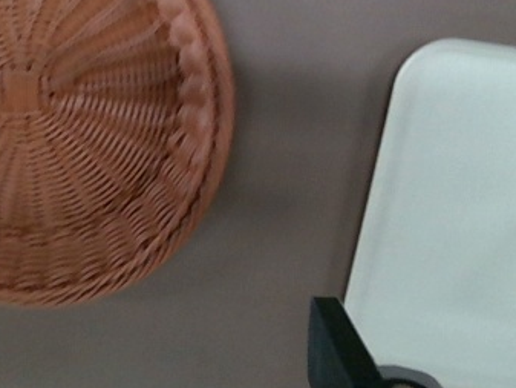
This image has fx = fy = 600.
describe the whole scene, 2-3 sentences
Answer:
A round, reddish-brown woven basket is partly in view on the left, and a pale, rounded-corner tray-like object is cut off on the right. Both are on a plain grey-brown surface. A dark part, likely the gripper, pokes in at the bottom edge.
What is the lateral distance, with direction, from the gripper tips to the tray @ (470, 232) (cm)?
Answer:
right by 21.7cm
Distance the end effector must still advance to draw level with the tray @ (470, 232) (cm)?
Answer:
24.6cm
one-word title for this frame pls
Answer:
Tabletop
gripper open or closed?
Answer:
can't tell, only part of it shows
